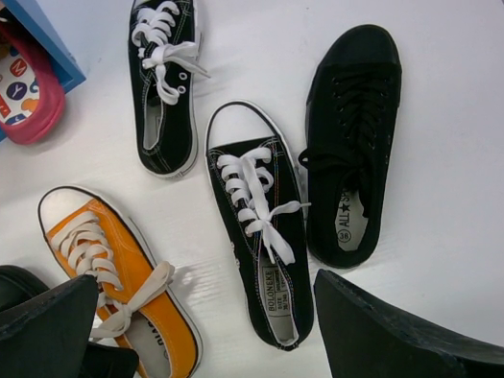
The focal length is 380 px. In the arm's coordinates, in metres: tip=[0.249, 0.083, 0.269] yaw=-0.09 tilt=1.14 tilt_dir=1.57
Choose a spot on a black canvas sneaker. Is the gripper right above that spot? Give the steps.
Black canvas sneaker: at (251, 170)
Spot straight below the gripper: (256, 308)
Offset right in the picture ≈ 0.004 m
Offset up in the picture ≈ 0.112 m
Picture right, in the arm's axes = (cos(yaw), sin(yaw)) = (cos(-0.09), sin(-0.09)) = (0.996, -0.090)
Picture up, in the arm's axes = (-sin(yaw), cos(yaw)) = (0.090, 0.996)
Move = offset right · picture right + offset up · picture up = 0.004 · (0.996, -0.090) + 0.112 · (0.090, 0.996) = (0.014, 0.111) m
New position = tip + move = (0.249, 0.083) + (0.014, 0.111) = (0.263, 0.194) m
Distance to move = √(0.014² + 0.111²) = 0.112 m
Lined up (within 0.02 m)? 0.112 ≥ 0.02, so no
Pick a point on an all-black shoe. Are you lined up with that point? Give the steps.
All-black shoe: at (353, 100)
Spot straight below the gripper: (256, 308)
Offset right in the picture ≈ 0.099 m
Offset up in the picture ≈ 0.189 m
Picture right, in the arm's axes = (cos(yaw), sin(yaw)) = (cos(-0.09), sin(-0.09)) = (0.996, -0.090)
Picture up, in the arm's axes = (-sin(yaw), cos(yaw)) = (0.090, 0.996)
Move = offset right · picture right + offset up · picture up = 0.099 · (0.996, -0.090) + 0.189 · (0.090, 0.996) = (0.116, 0.179) m
New position = tip + move = (0.249, 0.083) + (0.116, 0.179) = (0.365, 0.262) m
Distance to move = √(0.116² + 0.179²) = 0.213 m
Lined up (within 0.02 m)? 0.213 ≥ 0.02, so no
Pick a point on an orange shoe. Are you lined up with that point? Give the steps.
Orange shoe: at (93, 239)
Spot straight below the gripper: (256, 308)
Offset right in the picture ≈ -0.157 m
Offset up in the picture ≈ 0.070 m
Picture right, in the arm's axes = (cos(yaw), sin(yaw)) = (cos(-0.09), sin(-0.09)) = (0.996, -0.090)
Picture up, in the arm's axes = (-sin(yaw), cos(yaw)) = (0.090, 0.996)
Move = offset right · picture right + offset up · picture up = -0.157 · (0.996, -0.090) + 0.070 · (0.090, 0.996) = (-0.150, 0.084) m
New position = tip + move = (0.249, 0.083) + (-0.150, 0.084) = (0.099, 0.167) m
Distance to move = √((-0.150)² + 0.084²) = 0.172 m
Lined up (within 0.02 m)? 0.172 ≥ 0.02, so no
